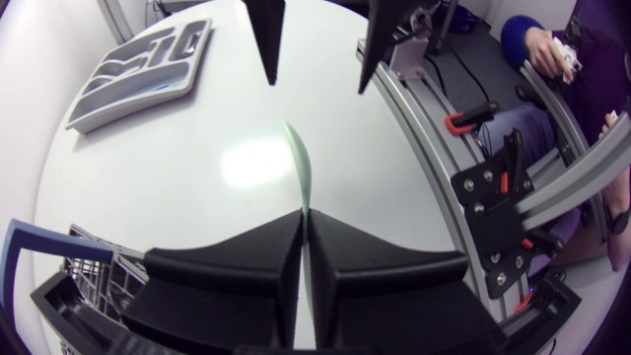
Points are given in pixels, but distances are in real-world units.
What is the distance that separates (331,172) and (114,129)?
1.377ft

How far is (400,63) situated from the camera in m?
0.287

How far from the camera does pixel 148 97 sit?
30.0 cm

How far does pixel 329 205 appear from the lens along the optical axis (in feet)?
0.809

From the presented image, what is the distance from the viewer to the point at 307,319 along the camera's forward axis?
0.610ft

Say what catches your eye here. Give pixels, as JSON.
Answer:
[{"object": "spoon", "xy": [300, 169]}, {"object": "organizer", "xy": [138, 68]}]

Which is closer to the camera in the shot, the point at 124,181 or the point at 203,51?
the point at 124,181

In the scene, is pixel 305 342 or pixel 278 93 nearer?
pixel 305 342

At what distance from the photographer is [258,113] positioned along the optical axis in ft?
1.026

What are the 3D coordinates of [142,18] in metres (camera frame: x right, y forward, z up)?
(-0.903, 0.790, 0.787)

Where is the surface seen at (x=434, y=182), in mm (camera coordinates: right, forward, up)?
(158, 244, -27)

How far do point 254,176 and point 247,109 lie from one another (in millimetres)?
110

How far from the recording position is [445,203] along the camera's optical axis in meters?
0.226

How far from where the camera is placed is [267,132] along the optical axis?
29.7cm

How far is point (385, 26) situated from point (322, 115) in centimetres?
19.7

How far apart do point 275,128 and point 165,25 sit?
638 millimetres

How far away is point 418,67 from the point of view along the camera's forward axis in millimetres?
299

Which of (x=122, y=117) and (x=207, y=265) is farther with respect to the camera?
(x=122, y=117)
